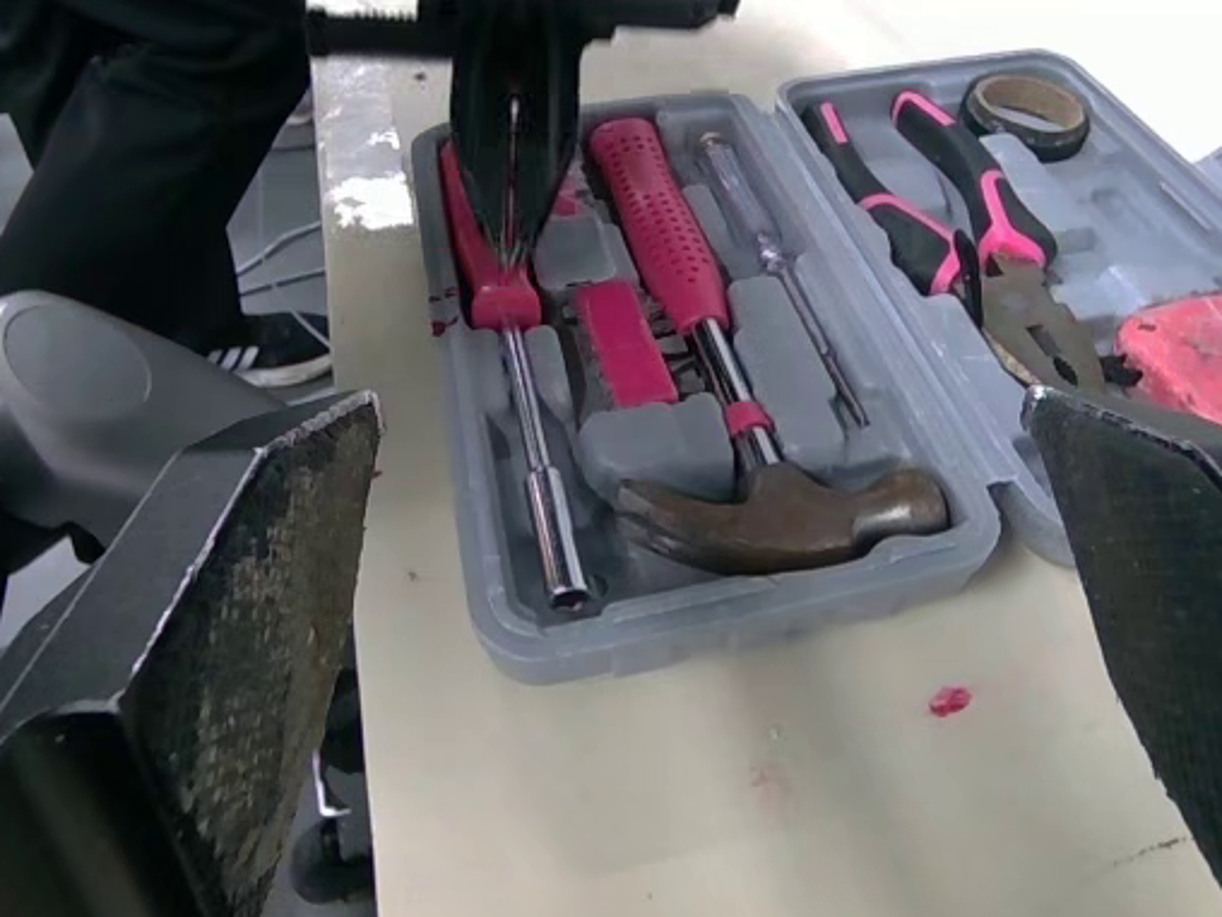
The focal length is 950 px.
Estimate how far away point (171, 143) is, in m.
0.809
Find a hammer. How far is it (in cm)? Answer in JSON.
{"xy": [787, 525], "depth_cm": 21.2}
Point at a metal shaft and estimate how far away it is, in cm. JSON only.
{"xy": [547, 489], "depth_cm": 22.3}
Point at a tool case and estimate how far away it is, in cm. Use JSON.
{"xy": [1155, 229], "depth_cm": 28.9}
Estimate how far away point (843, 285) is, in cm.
26.5
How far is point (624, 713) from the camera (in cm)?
20.1
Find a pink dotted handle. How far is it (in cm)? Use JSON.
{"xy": [674, 256], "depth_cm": 27.3}
